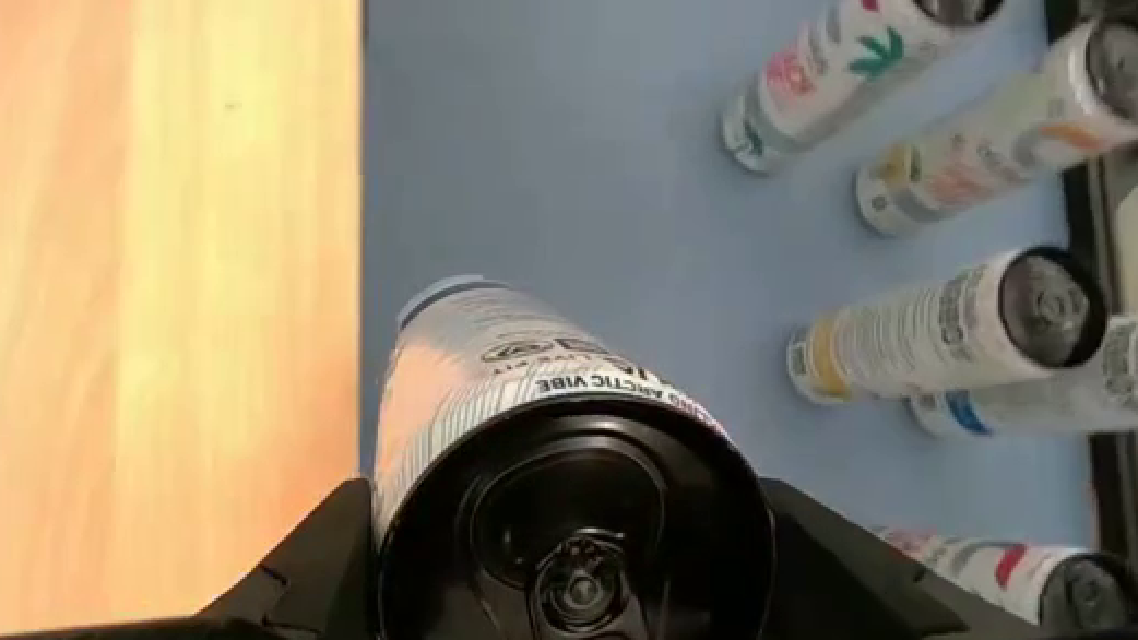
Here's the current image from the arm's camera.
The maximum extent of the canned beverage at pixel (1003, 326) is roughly 15.1 cm.
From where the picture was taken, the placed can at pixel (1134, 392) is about 31.4 cm away.
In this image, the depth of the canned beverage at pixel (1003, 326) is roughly 29.1 cm.
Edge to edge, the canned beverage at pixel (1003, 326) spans 4.9 cm.
